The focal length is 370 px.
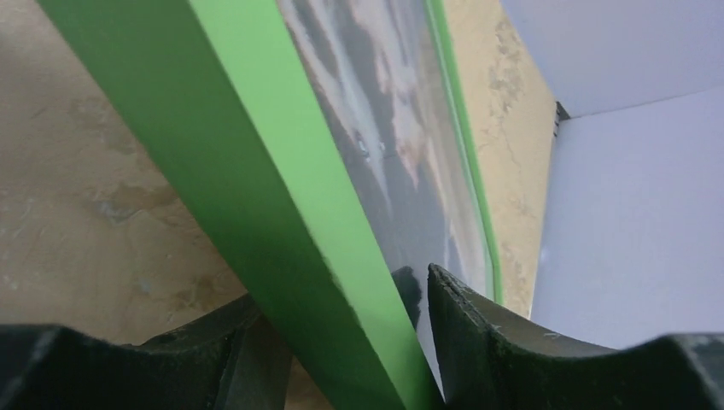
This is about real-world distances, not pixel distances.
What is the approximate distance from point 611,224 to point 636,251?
65 millimetres

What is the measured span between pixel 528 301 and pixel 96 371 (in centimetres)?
62.1

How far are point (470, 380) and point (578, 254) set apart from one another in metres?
0.661

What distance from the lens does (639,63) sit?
639 mm

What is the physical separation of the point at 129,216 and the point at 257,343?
17.7 cm

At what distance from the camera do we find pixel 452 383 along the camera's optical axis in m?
0.106

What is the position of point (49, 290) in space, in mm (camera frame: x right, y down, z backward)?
(-167, 42, -191)

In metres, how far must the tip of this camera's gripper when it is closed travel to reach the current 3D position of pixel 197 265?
0.146

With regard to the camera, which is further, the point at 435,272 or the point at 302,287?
the point at 435,272

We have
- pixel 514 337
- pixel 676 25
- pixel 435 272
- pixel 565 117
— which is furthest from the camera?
pixel 565 117

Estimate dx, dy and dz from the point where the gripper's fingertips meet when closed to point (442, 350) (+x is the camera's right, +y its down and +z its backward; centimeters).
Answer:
(2.6, 1.9, 3.0)

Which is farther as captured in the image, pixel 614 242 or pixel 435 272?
pixel 614 242

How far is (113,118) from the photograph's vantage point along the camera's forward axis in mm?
217

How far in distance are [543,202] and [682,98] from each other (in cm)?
32.1

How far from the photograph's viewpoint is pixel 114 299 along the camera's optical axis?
0.688 ft

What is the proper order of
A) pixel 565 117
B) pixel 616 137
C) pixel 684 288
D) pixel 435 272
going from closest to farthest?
1. pixel 435 272
2. pixel 684 288
3. pixel 616 137
4. pixel 565 117

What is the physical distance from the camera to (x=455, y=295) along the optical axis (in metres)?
0.106

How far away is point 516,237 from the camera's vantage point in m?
0.567

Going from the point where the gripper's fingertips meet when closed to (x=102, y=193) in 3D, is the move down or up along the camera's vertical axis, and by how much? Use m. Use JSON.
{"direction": "up", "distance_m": 0.036}

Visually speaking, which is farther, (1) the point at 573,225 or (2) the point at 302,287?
(1) the point at 573,225

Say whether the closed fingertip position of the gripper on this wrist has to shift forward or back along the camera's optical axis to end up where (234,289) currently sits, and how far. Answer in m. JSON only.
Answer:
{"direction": "forward", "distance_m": 0.111}

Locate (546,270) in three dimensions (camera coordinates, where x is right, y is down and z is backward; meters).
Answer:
(0.325, 0.110, -0.673)

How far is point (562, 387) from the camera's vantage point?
0.048 meters

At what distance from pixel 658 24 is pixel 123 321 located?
30.80 inches

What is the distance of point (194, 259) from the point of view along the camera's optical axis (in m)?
0.242

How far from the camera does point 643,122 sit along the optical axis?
0.691 m

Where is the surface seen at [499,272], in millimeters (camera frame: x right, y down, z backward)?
(179, 85, -507)
